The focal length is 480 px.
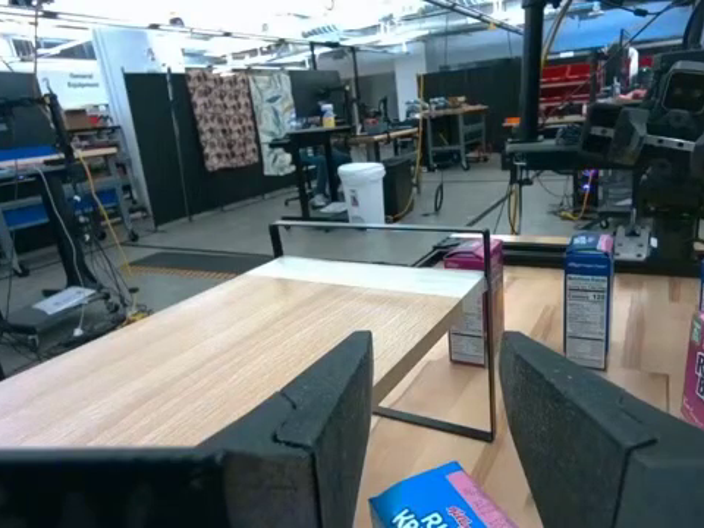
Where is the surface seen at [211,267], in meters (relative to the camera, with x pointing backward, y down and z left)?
(-3.792, 0.030, 1.074)

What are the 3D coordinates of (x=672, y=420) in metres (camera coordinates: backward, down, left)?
(-0.061, 0.022, -0.044)

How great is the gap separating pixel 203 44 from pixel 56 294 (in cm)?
326.6

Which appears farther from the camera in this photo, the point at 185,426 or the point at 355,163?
the point at 355,163

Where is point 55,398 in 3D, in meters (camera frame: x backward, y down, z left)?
(-0.251, 0.068, 0.149)

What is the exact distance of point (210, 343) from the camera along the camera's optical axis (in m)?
0.29

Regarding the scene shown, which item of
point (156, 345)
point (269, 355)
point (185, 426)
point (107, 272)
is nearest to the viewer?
point (185, 426)

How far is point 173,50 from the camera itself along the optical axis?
5.12m

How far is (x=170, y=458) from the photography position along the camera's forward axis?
0.04 m

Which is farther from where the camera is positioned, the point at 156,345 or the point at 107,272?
the point at 107,272

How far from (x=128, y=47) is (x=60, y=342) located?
3.38 meters

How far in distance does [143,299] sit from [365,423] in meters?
3.52

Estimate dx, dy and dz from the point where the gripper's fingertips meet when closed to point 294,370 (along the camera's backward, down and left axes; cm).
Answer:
(-13.8, 3.4, 4.9)

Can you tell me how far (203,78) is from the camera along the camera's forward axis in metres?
5.24

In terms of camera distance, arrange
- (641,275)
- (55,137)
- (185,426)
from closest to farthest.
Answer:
1. (185,426)
2. (641,275)
3. (55,137)

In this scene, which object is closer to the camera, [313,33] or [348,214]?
[348,214]

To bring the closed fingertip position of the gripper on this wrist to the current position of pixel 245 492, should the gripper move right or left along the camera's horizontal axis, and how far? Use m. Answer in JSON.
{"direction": "left", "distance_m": 0.029}

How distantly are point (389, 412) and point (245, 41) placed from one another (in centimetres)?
564.9

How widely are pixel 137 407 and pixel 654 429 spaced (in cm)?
22.9

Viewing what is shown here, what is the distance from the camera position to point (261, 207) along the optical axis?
555.1 centimetres

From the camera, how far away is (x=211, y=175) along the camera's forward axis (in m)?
5.51

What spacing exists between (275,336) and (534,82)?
1.10 meters

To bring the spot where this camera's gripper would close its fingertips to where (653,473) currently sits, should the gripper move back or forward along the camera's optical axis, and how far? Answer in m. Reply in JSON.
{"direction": "back", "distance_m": 0.058}

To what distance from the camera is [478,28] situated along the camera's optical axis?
16.683 feet

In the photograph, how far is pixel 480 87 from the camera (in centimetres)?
528.8

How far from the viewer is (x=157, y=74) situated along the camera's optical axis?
5.00 m

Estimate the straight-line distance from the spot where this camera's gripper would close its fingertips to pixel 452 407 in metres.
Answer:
0.35
